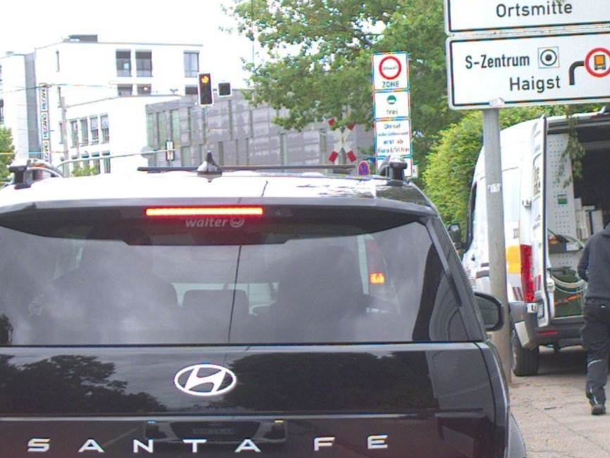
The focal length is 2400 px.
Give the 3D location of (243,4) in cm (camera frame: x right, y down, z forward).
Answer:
(-161, -584, 6310)

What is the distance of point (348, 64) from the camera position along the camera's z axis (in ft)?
204

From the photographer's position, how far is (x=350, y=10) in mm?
64140

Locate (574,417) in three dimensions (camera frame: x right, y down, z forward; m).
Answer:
(2.18, 1.51, 19.40)

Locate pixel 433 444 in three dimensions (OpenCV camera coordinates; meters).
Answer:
(0.34, 0.57, 6.39)

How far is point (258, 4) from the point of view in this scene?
63191mm

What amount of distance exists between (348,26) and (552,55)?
41057mm

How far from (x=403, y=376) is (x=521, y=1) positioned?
1718 centimetres

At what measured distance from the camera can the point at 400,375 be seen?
6.44m

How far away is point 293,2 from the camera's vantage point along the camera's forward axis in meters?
65.4

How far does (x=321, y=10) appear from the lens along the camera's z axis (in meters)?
66.0

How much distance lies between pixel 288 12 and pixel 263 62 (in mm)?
3185

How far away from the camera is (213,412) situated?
21.7 feet

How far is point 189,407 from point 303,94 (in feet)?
191

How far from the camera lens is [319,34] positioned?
205 ft

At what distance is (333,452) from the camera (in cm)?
648

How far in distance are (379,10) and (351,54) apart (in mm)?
1896
